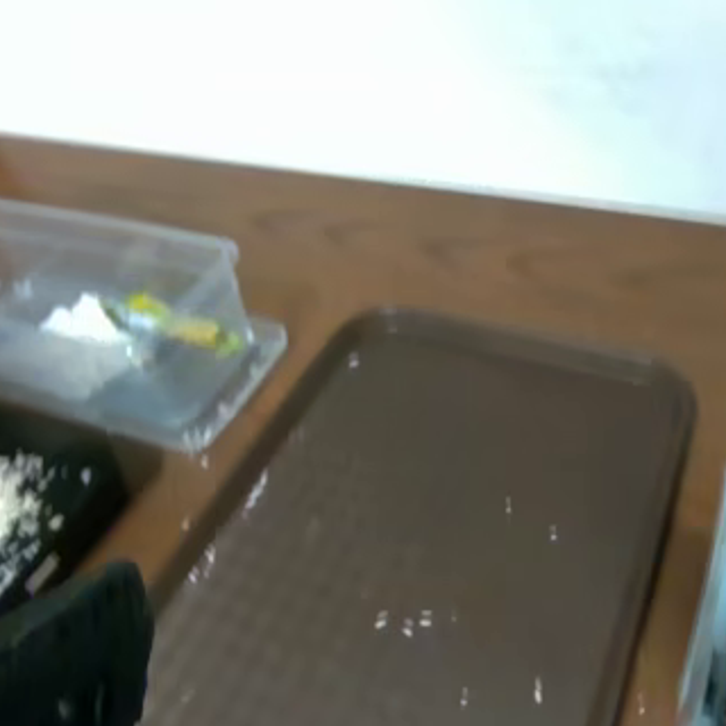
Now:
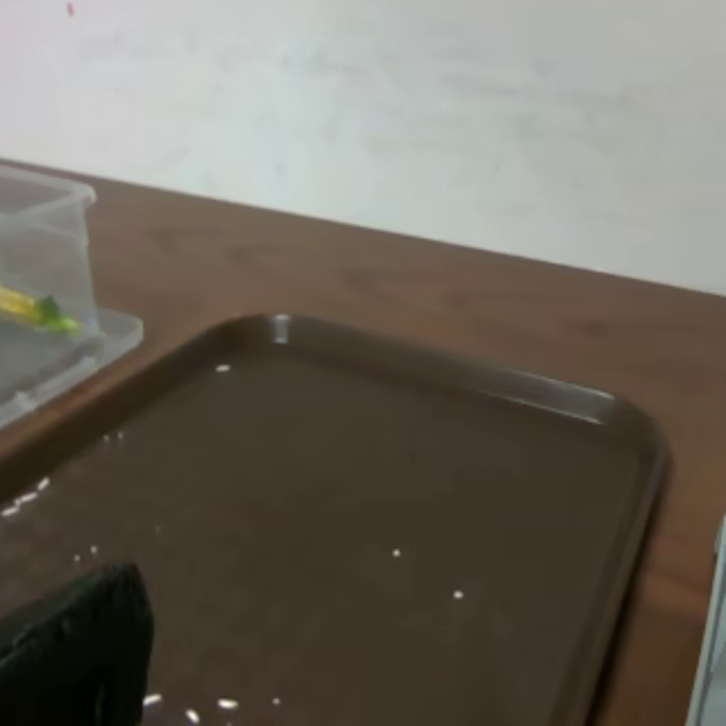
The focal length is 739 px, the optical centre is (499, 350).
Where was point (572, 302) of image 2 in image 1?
[614, 253]
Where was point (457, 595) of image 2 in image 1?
[552, 531]
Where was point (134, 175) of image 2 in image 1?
[221, 154]
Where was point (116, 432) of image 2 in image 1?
[296, 429]
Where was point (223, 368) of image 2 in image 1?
[354, 362]
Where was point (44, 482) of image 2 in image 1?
[263, 478]
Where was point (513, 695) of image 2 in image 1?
[595, 600]
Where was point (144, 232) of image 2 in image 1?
[249, 221]
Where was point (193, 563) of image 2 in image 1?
[379, 528]
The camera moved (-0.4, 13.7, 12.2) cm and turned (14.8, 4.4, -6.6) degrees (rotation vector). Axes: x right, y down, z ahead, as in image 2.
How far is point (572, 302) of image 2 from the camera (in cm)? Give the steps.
In image 1: (614, 253)
Lens distortion: small
With the camera's turn undone = (614, 253) rotated by (-14.8, -4.4, 6.6) degrees = (556, 455)
Shift in y = 455 − 302 = 153 px
Pixels from centre = 455 − 350 = 105 px
Depth = (focal length × move down − pixels from centre × move ahead) / shift = (739 × 13.7 − 105 × 12.2) / 153 = (10124.3 − 1281) / 153 = 8843.3 / 153 = 57.8 cm
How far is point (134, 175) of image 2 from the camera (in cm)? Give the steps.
In image 1: (221, 154)
Lens distortion: small
With the camera's turn undone = (221, 154) rotated by (-14.8, -4.4, 6.6) degrees = (180, 313)
Shift in y = 313 − 175 = 138 px
Pixels from centre = 313 − 350 = -37 px
Depth = (focal length × move down − pixels from centre × move ahead) / shift = (739 × 13.7 − (-37) × 12.2) / 138 = (10124.3 − (-451.4)) / 138 = 10575.7 / 138 = 76.6 cm
